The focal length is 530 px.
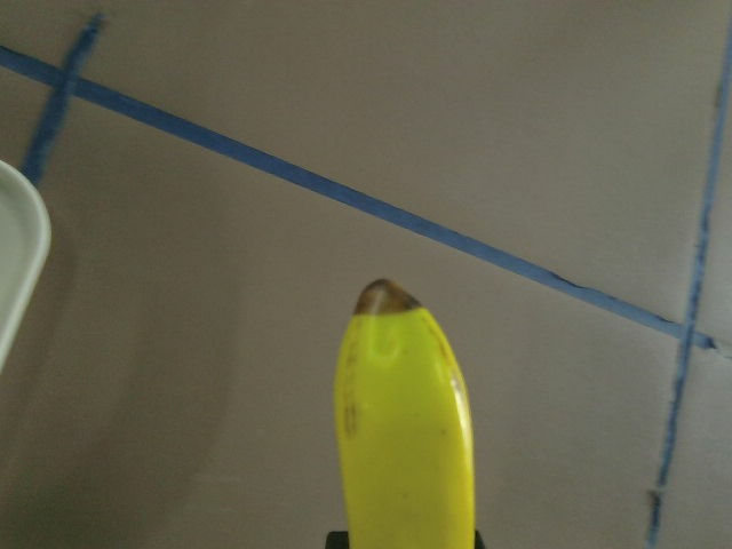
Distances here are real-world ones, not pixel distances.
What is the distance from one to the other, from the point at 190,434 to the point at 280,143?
0.16m

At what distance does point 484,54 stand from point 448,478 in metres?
0.28

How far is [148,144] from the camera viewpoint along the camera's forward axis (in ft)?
0.89

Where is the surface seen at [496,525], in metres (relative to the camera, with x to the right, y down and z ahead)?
(0.077, 0.146, 0.313)

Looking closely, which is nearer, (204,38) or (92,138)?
(92,138)

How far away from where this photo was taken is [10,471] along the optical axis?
243 mm

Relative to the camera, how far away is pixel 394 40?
318 millimetres

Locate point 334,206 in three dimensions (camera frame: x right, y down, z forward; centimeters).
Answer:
(-1.8, -4.0, 29.9)

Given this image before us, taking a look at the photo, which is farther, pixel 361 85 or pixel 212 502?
pixel 361 85

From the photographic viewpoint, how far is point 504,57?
1.118 ft

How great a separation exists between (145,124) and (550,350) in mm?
267

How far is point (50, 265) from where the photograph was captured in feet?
0.83

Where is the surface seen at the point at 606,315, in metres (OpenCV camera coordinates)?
(0.157, 0.025, 0.349)

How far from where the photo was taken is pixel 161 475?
26.2cm

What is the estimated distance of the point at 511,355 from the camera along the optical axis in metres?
0.33

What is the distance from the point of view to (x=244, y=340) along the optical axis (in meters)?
0.28

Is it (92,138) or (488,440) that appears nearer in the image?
(92,138)

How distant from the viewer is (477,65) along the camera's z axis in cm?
33.4

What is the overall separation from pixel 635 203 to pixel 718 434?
0.564 feet

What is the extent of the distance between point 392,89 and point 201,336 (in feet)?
0.59

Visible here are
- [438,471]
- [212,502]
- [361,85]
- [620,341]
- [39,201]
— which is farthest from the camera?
[620,341]

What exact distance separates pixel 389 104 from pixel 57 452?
0.25m

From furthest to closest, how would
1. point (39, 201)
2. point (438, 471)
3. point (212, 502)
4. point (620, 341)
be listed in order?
point (620, 341) → point (212, 502) → point (39, 201) → point (438, 471)
